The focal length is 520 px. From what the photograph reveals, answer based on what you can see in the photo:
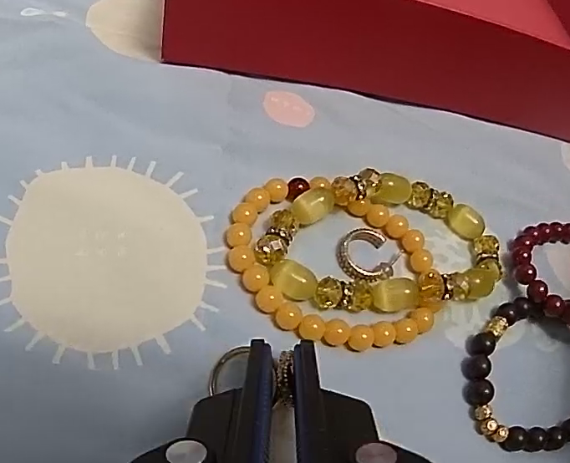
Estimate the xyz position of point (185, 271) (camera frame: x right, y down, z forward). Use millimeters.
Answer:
(-28, 11, 146)

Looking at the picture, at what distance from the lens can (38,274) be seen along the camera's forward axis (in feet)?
0.440

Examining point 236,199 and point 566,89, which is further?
point 566,89

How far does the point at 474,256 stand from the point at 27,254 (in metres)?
0.146

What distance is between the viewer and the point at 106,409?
0.395ft

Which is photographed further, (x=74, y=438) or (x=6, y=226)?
(x=6, y=226)

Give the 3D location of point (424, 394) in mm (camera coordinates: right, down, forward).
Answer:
(41, 48, 142)

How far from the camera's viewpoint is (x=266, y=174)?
0.170 metres

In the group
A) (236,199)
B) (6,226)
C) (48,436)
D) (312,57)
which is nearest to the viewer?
(48,436)

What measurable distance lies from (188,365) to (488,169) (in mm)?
140

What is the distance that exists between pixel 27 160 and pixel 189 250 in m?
0.062

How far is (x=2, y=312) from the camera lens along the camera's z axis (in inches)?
4.94

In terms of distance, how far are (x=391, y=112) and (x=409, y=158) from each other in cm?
2.3

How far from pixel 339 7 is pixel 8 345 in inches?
5.80

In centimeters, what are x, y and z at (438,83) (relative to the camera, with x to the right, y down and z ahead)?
(6.1, -5.8, 19.2)

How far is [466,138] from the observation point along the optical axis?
202 mm

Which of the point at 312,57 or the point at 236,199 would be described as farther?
the point at 312,57

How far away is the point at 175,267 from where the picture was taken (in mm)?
146

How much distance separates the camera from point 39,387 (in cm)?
11.8

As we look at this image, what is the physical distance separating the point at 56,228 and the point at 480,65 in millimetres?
162

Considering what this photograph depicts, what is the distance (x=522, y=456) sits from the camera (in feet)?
0.449

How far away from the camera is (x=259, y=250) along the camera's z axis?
0.152 metres

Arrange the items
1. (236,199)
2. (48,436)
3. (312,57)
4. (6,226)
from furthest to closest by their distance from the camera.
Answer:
1. (312,57)
2. (236,199)
3. (6,226)
4. (48,436)
